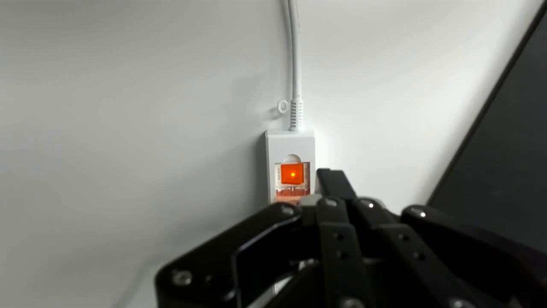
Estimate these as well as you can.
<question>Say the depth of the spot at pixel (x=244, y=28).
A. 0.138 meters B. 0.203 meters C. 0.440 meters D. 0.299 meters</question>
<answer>D</answer>
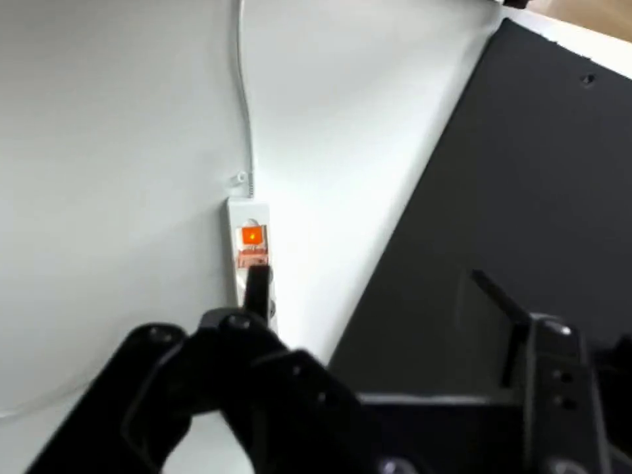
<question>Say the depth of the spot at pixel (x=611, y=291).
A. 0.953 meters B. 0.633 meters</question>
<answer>B</answer>
